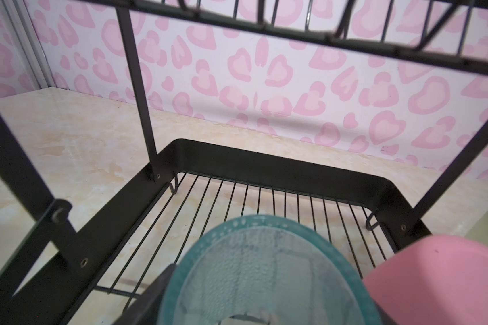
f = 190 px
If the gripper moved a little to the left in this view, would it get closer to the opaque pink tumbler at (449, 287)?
No.
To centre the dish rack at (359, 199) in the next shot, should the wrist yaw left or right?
Right.
